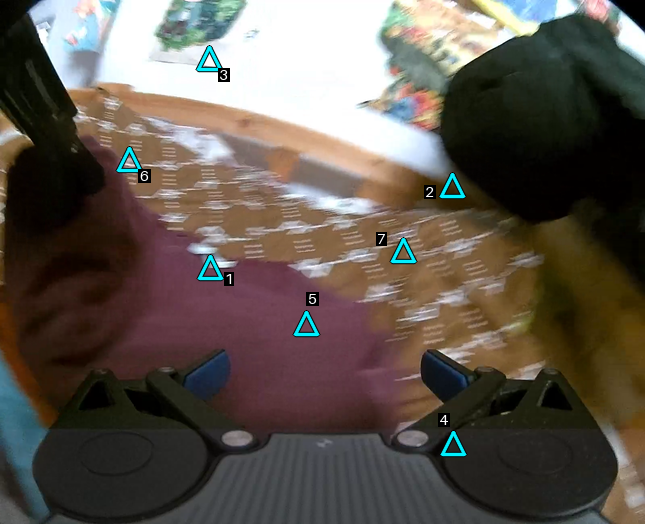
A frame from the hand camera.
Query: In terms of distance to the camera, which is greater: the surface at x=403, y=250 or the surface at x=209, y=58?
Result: surface at x=209, y=58
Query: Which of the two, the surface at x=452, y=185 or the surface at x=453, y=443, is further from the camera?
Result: surface at x=452, y=185
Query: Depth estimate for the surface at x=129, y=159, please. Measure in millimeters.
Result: 402
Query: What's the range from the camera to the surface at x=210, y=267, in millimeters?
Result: 323
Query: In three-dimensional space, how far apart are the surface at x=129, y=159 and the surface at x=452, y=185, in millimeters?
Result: 621
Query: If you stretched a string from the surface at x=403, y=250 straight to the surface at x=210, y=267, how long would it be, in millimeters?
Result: 253
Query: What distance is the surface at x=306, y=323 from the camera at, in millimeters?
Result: 283
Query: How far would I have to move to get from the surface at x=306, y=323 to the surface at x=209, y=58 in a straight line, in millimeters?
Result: 686
